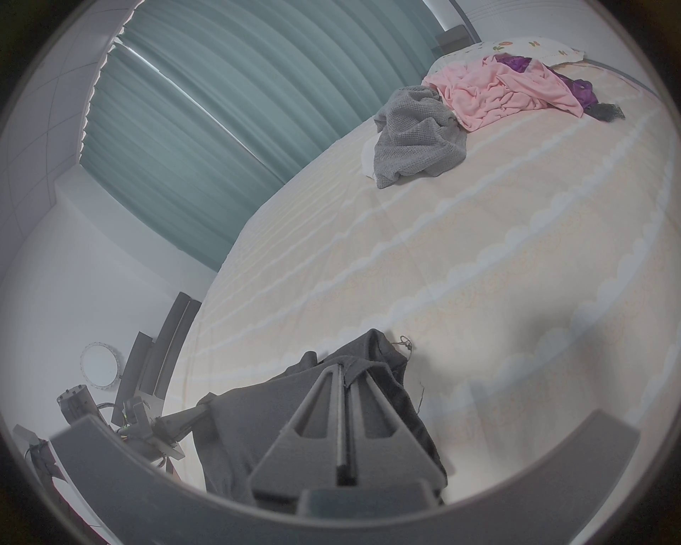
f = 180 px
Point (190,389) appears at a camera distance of 35 cm.
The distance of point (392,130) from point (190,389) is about 70 cm.
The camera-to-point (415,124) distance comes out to 20 cm.
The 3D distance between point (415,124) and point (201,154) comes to 182 cm.
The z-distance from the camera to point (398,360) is 12 cm.
